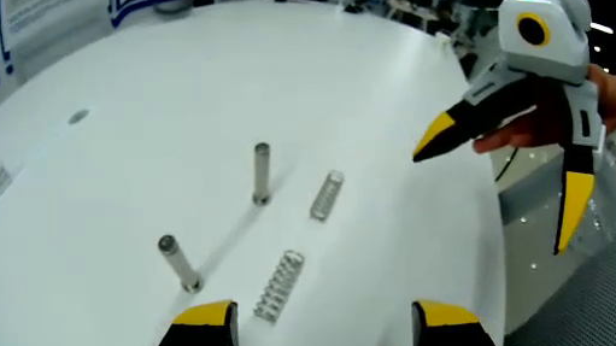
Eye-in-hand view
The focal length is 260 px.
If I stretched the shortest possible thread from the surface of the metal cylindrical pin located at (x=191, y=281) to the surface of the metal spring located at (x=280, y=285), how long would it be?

4.0 centimetres

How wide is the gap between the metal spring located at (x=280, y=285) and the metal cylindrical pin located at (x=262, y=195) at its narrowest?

5.1 centimetres

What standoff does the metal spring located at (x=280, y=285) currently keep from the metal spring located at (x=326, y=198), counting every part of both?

3.8 centimetres

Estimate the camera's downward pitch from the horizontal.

44°

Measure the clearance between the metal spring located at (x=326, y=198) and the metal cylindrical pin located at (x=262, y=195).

3.6 centimetres

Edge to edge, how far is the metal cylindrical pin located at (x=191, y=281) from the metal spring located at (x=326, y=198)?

10.1 centimetres

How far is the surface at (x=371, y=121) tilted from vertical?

90°

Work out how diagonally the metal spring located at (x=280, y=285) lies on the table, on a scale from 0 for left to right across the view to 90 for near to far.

68°

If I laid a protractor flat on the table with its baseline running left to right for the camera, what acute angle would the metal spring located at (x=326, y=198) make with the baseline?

68°

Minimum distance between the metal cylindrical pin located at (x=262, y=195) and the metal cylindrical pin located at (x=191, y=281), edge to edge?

7.9 centimetres

